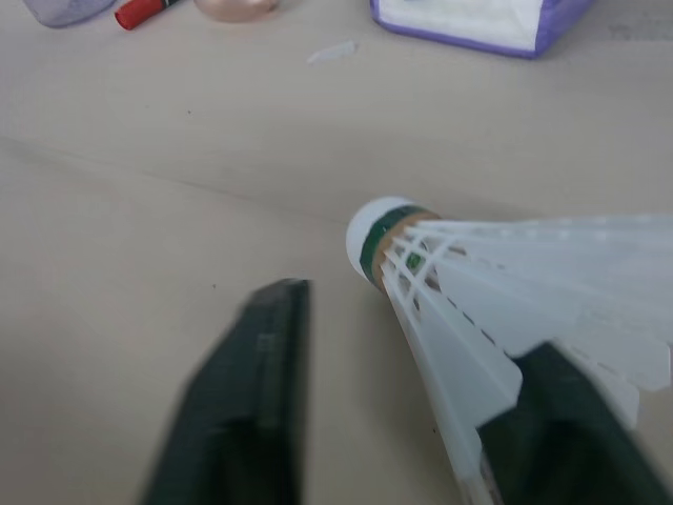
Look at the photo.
What distance separates pixel x=332, y=205 from the camera (centimetres)? 15.3 centimetres
What distance separates pixel x=401, y=256 from the camera (centimetres)? 10.1 centimetres
What distance separates pixel x=471, y=328 from the camera (centimetres)? 7.4 centimetres
What distance separates pixel x=137, y=26 from the camera (centimetres)? 31.4 centimetres
